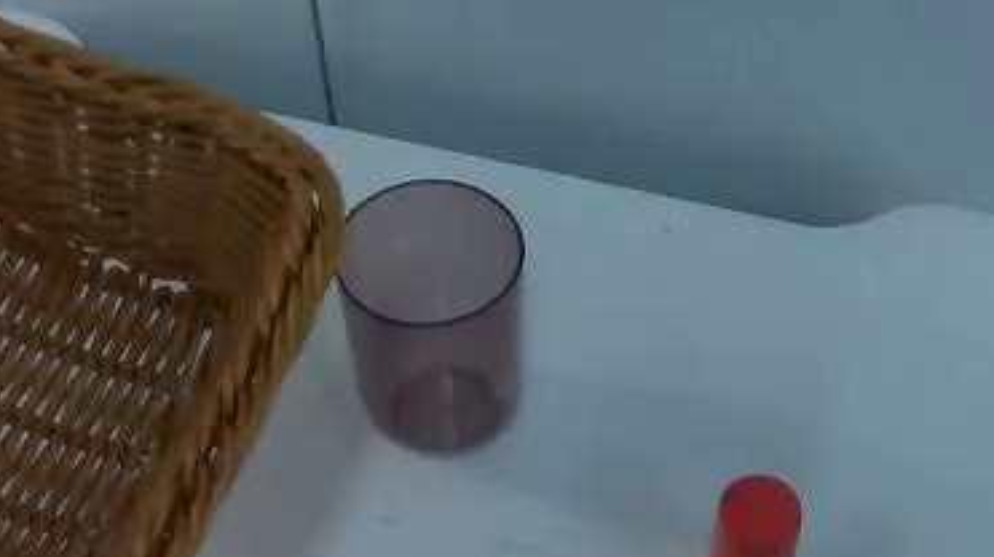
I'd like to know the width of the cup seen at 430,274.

0.062 meters.

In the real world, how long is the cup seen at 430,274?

0.108 meters.

